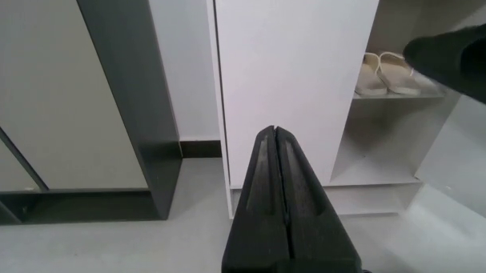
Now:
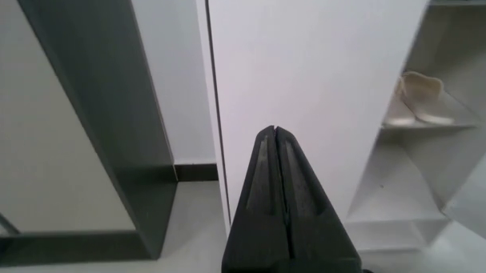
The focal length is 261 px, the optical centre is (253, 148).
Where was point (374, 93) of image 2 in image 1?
[346, 62]
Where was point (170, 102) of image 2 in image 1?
[177, 83]
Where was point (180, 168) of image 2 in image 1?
[185, 145]
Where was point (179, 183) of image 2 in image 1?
[184, 159]
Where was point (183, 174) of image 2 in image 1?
[188, 150]
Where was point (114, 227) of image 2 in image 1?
[129, 186]
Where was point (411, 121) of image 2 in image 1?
[384, 91]
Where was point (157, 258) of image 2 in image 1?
[166, 219]
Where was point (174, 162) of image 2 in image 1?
[180, 138]
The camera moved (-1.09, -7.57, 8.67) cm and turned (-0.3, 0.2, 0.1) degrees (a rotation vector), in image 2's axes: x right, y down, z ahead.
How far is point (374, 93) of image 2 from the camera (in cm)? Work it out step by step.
Same point in image 1: (346, 62)
Lens distortion: small
Corrected for the turn = (346, 62) rotated by (0.3, -0.2, -0.1) degrees = (345, 60)
Disparity in y = 60 − 93 = -33 px
Pixels from centre = 60 − 148 = -88 px
Depth = (focal length × move down − pixels from centre × move ahead) ÷ disparity = (261 × (-7.57) − (-88) × 8.67) ÷ (-33) = (-1975.77 − (-762.96)) ÷ (-33) = -1212.81 ÷ (-33) = 36.8 cm
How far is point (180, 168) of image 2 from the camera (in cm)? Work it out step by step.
Same point in image 1: (185, 145)
Lens distortion: small
Corrected for the turn = (185, 145) rotated by (0.3, -0.2, -0.1) degrees = (184, 144)
Disparity in y = 144 − 168 = -24 px
Pixels from centre = 144 − 148 = -4 px
Depth = (focal length × move down − pixels from centre × move ahead) ÷ disparity = (261 × (-7.57) − (-4) × 8.67) ÷ (-24) = (-1975.77 − (-34.68)) ÷ (-24) = -1941.09 ÷ (-24) = 80.9 cm
